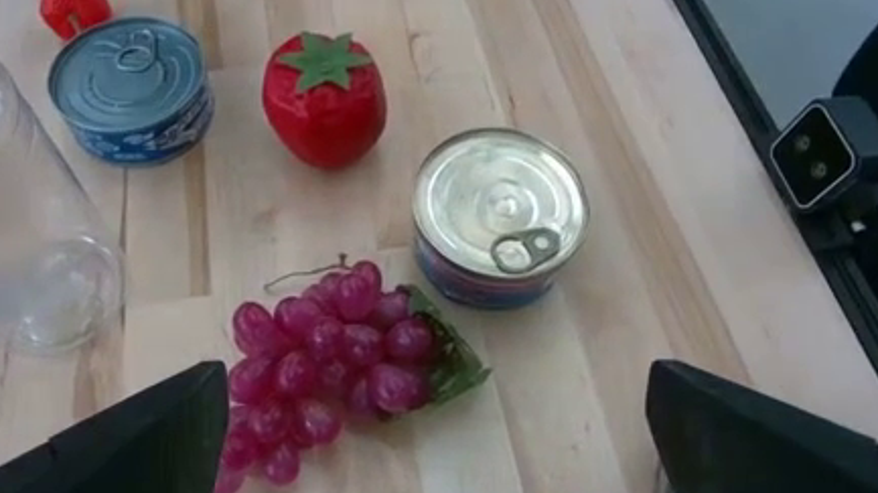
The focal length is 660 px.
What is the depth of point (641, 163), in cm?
37.8
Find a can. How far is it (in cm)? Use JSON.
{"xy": [501, 203], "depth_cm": 31.5}
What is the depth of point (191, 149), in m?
0.38
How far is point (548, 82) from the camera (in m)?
0.41
